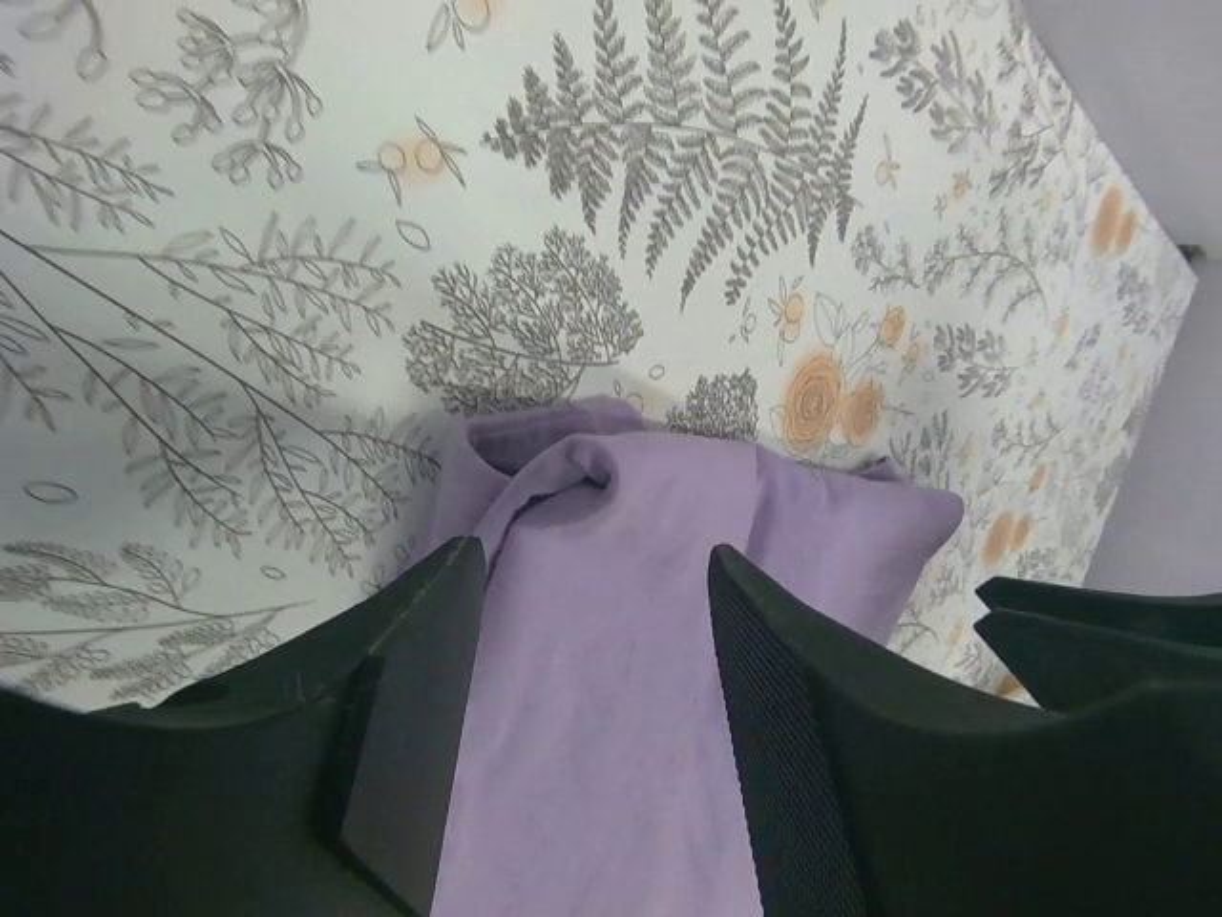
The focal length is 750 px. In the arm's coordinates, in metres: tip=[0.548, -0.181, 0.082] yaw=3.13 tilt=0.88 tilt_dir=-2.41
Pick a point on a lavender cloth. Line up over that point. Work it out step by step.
Lavender cloth: at (596, 807)
Going straight down, the gripper lands at: (473, 496)
Error right in the picture ~ 0.040 m
Error up in the picture ~ -0.120 m
Picture right, in the arm's axes = (cos(yaw), sin(yaw)) = (cos(3.13), sin(3.13)) = (-1.000, 0.012)
Picture up, in the arm's axes = (-sin(yaw), cos(yaw)) = (-0.012, -1.000)
Move = error right * picture right + error up * picture up = 0.040 * (-1.000, 0.012) + (-0.120) * (-0.012, -1.000) = (-0.039, 0.120) m
Goal = tip + move = (0.548, -0.181) + (-0.039, 0.120) = (0.509, -0.061) m
Length of the move = sqrt((-0.039)**2 + 0.120**2) = 0.126 m
Lined up before moving (within 0.02 m)? 0.126 >= 0.02, so no
